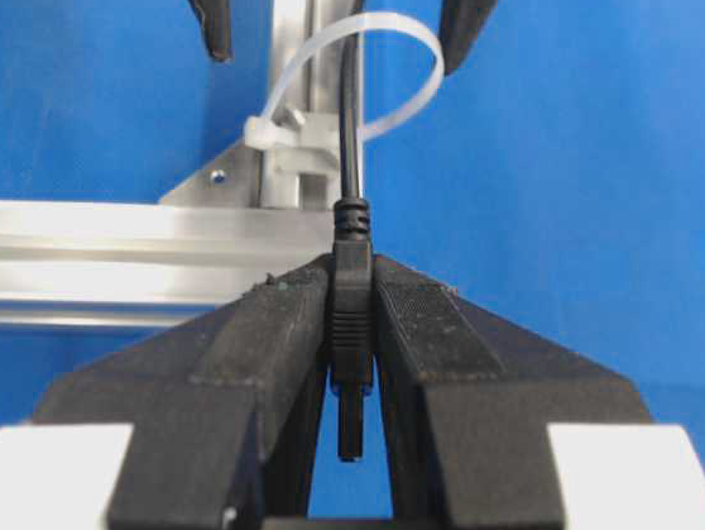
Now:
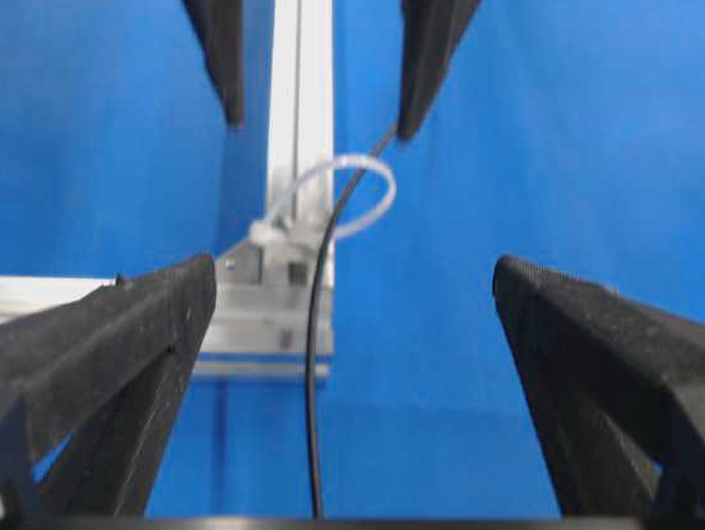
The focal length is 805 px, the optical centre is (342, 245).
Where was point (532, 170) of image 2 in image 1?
[631, 36]
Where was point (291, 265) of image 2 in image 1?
[304, 177]
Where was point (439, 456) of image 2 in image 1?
hidden
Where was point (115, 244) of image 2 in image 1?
[68, 144]
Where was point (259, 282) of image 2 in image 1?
[260, 202]
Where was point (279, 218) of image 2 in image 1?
[286, 110]
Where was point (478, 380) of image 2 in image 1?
[559, 331]
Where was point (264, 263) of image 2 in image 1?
[266, 174]
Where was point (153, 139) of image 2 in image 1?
out of view
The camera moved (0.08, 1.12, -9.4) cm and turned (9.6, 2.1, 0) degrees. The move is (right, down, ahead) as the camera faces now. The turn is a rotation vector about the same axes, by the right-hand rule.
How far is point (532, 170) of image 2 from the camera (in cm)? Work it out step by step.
Same point in image 1: (631, 36)
Lens distortion: small
Corrected for the turn = (631, 36) rotated by (-9.6, -2.1, 0) degrees = (590, 177)
Parallax in x = 590 - 532 = 58 px
Pixels from centre = 590 - 342 = 248 px
Depth = (focal length * move right - pixels from centre * move ahead) / parallax = (805 * 0.08 - 248 * (-9.4)) / 58 = (64.4 - (-2331.2)) / 58 = 2395.6 / 58 = 41.3 cm
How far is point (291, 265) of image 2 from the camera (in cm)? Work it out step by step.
Same point in image 1: (304, 177)
Lens distortion: small
Corrected for the turn = (304, 177) rotated by (-9.6, -2.1, 0) degrees = (274, 312)
Parallax in y = 312 - 265 = 47 px
Pixels from centre = 312 - 245 = 67 px
Depth = (focal length * move down - pixels from centre * move ahead) / parallax = (805 * 1.12 - 67 * (-9.4)) / 47 = (901.6 - (-629.8)) / 47 = 1531.4 / 47 = 32.6 cm
